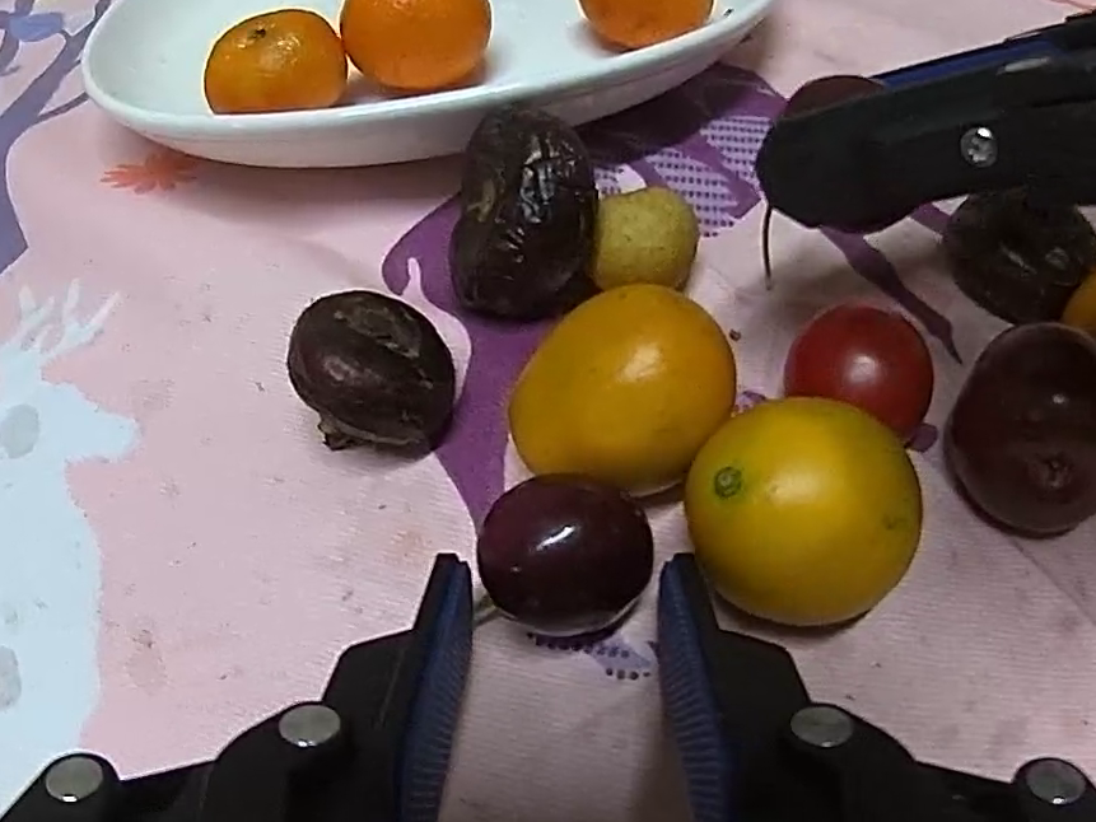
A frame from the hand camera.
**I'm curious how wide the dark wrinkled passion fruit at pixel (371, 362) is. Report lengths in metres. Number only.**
0.032

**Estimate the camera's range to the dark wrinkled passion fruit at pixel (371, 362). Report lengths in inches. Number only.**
5.5

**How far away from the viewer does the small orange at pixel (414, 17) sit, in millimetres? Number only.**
199

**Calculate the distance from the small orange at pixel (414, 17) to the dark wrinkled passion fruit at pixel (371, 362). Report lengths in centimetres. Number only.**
11.5

